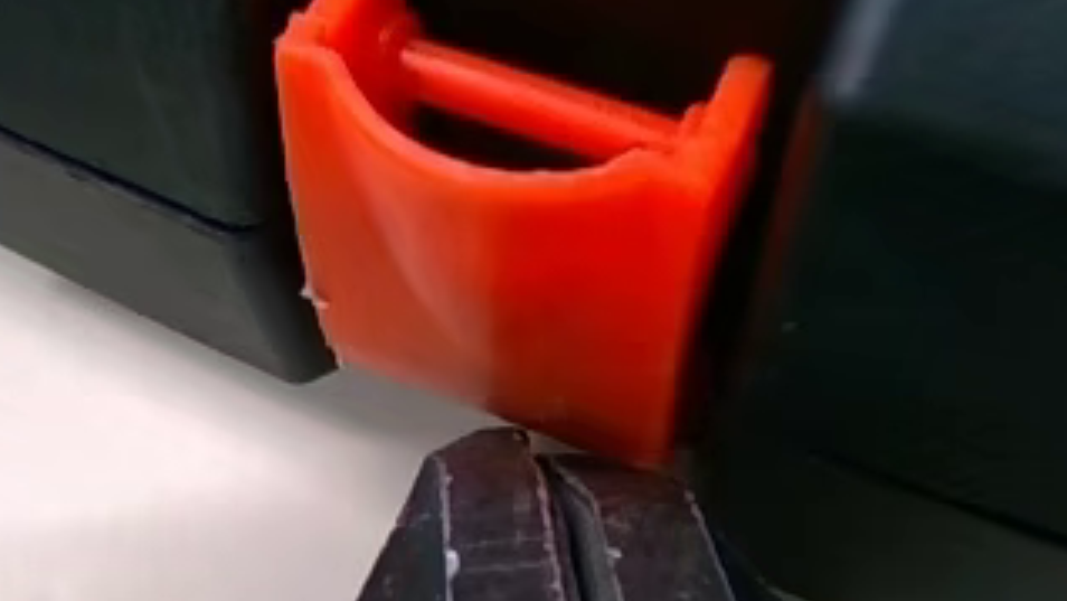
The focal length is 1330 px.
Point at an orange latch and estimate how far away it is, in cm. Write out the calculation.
Location: (521, 256)
Opposite edges: (281, 141), (714, 265)
Size in the image = √((714 - 281)² + (265 - 141)²) = 450 px
Physical size ≈ 2.5 cm
Distance from the camera = focal length × physical size / size in the image = 1330 × 2.5 / 450 = 7.4 cm
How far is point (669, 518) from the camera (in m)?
0.08
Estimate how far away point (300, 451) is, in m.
0.12
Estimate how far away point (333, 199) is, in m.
0.07
